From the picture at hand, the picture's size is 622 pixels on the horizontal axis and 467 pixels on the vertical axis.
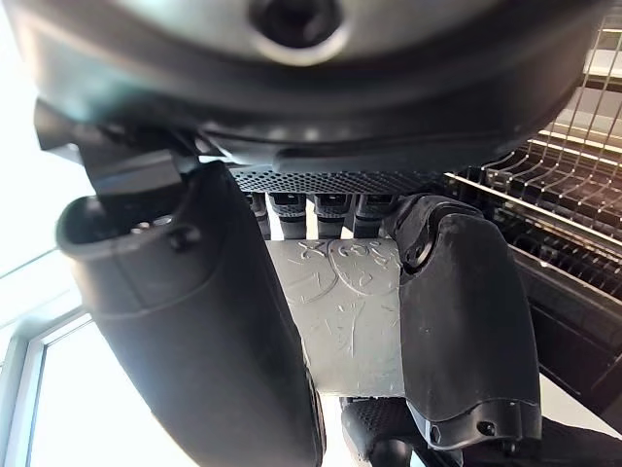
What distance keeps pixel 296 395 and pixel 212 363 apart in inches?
1.23

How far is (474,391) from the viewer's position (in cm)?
9.2

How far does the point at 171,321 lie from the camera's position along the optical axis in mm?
57

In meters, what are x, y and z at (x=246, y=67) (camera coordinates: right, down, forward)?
(-0.009, -0.026, 0.043)

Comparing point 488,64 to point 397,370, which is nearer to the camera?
point 488,64

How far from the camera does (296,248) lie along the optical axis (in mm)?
117

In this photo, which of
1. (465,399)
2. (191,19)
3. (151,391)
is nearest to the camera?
(191,19)

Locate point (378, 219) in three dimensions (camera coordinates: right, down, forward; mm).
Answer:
(27, -10, 117)

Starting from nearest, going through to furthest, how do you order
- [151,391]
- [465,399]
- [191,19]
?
[191,19], [151,391], [465,399]

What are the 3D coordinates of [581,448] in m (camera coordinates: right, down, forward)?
(0.091, 0.068, 0.096)

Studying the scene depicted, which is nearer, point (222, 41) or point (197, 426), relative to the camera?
point (222, 41)

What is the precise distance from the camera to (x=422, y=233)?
114mm

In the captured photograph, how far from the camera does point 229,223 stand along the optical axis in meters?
0.061

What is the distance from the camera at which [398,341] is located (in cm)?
10.2

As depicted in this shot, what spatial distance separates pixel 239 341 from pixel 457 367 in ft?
0.237

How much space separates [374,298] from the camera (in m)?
0.105

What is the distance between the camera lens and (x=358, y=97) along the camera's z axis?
1.85 inches

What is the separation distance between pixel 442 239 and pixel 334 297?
0.045 m

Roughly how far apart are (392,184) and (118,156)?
2.44 inches

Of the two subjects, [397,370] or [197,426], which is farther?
[397,370]

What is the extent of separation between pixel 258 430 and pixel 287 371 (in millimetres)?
17

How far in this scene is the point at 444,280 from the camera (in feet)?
0.334
